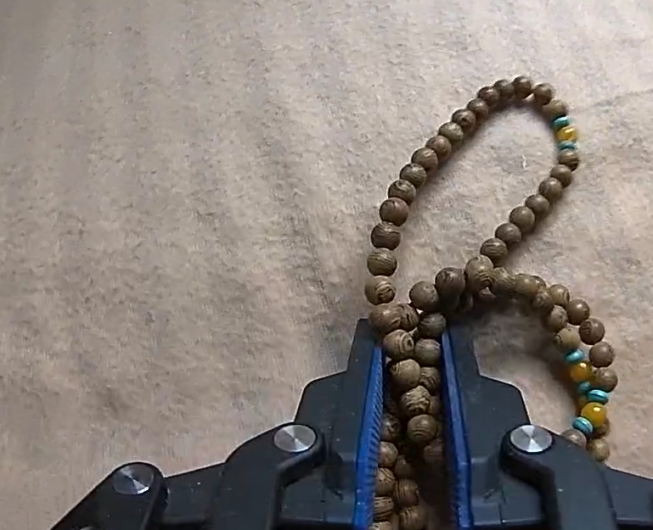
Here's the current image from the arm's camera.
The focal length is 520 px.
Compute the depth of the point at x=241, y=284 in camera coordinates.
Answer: 13.4 cm
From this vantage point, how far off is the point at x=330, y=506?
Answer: 7.2 cm
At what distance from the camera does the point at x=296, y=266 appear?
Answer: 13.5 cm
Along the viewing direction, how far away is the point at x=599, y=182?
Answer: 13.7 cm
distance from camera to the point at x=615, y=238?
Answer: 13.2 cm
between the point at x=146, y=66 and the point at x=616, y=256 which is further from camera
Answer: The point at x=146, y=66
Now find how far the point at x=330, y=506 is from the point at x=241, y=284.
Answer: 7.2 cm
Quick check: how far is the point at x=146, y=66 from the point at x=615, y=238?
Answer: 15.5 cm
